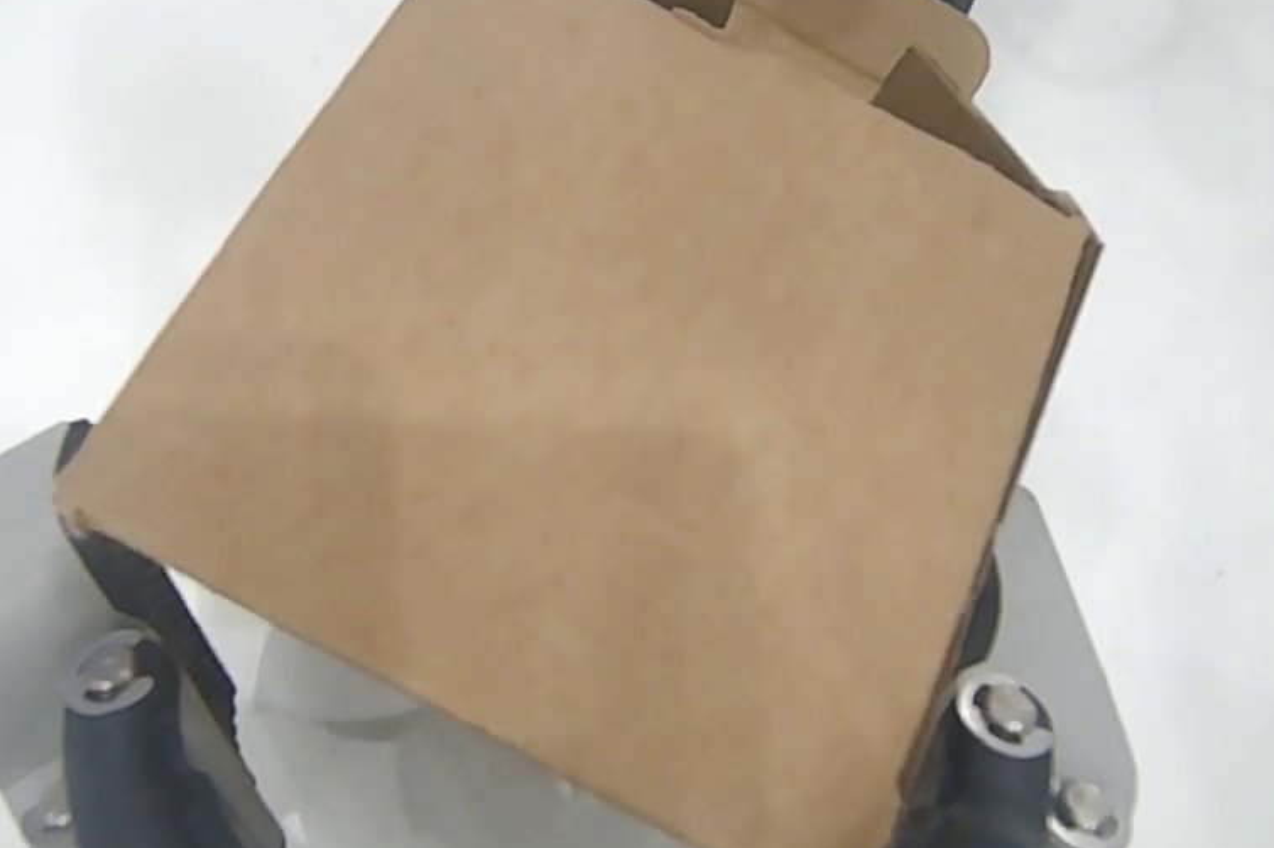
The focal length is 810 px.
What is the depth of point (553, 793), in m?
0.142
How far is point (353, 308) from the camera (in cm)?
7.7
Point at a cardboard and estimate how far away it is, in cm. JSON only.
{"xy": [615, 372], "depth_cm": 7.8}
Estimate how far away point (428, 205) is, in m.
0.081
